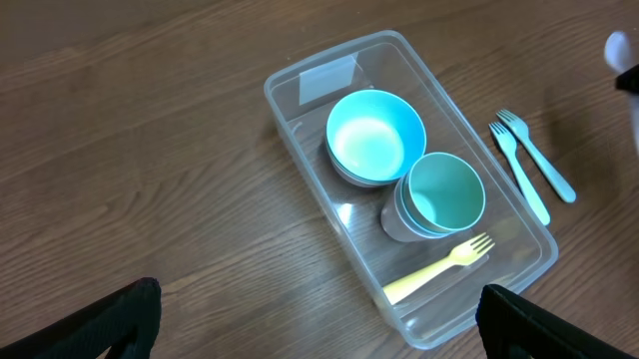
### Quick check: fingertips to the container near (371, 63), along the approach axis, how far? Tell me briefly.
37.8 centimetres.

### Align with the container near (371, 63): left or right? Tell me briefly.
From what I can see, right.

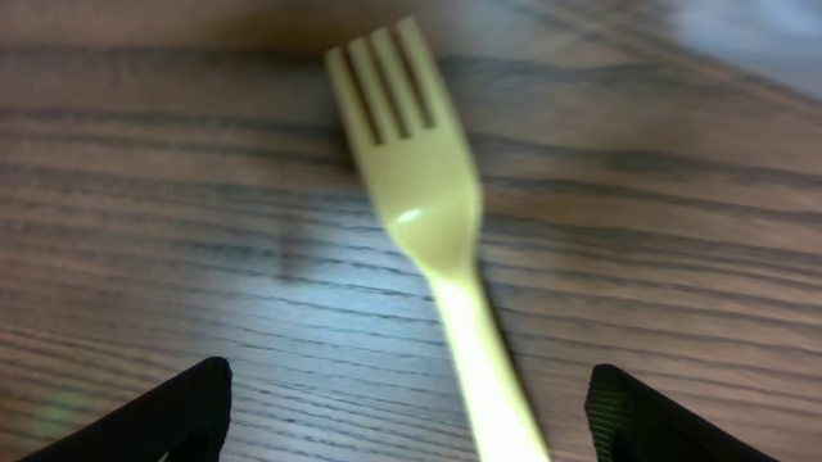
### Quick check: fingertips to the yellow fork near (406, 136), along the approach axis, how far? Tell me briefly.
3.0 centimetres.

